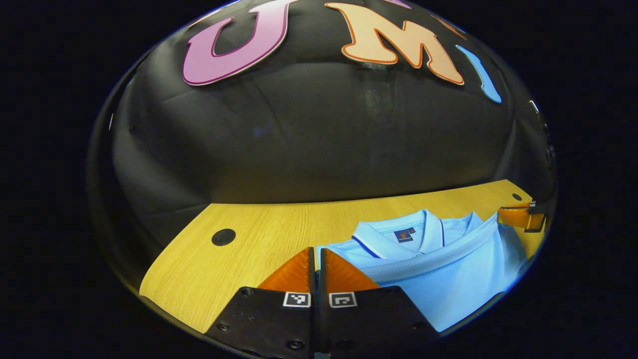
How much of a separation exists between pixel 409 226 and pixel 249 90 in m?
0.401

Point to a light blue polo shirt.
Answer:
(438, 284)

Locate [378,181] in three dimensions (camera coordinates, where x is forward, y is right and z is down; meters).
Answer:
(0.326, 0.130, -0.004)

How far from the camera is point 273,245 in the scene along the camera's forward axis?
0.778 ft

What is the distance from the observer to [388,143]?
11.09 inches

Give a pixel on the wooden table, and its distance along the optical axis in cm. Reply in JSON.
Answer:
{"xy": [234, 269], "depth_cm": 18.2}

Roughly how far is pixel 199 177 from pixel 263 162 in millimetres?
185

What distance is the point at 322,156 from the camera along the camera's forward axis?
29.6cm

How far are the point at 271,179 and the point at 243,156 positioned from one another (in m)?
0.078

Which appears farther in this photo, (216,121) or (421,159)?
(421,159)

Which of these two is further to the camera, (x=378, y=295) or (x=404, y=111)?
(x=404, y=111)

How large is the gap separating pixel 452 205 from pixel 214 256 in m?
0.507

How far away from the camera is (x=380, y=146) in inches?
11.26

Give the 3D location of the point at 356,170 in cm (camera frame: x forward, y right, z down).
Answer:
(31.2, 7.6, -2.9)

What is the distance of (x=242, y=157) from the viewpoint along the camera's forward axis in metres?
0.291

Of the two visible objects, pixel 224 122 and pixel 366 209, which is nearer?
pixel 224 122

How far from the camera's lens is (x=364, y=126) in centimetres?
26.7

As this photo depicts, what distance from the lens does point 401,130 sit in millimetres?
268

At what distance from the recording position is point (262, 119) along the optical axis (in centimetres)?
25.6
